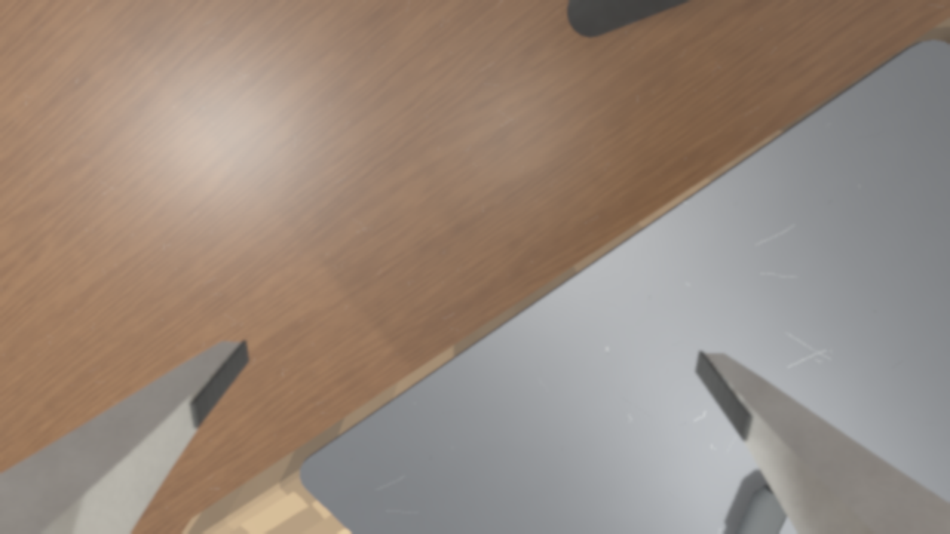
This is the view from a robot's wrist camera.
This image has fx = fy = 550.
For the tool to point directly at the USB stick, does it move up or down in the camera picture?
down
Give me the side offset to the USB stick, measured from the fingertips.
123 millimeters to the right
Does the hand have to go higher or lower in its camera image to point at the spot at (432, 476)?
down
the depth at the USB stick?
about 237 millimeters
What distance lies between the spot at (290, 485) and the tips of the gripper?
about 173 millimeters
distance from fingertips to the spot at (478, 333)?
about 129 millimeters
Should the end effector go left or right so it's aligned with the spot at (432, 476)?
left
